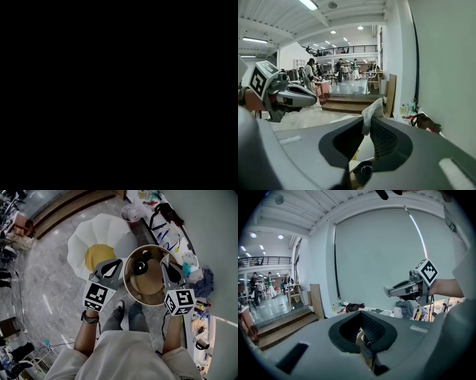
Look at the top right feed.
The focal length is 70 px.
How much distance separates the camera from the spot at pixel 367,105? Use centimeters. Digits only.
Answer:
216.9
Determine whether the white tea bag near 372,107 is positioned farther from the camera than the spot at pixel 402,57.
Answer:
nope
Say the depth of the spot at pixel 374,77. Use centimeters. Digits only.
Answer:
281.8
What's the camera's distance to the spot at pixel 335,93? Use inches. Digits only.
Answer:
112.6
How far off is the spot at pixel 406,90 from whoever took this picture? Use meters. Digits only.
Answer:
1.014
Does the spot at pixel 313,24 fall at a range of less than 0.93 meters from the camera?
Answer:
nope
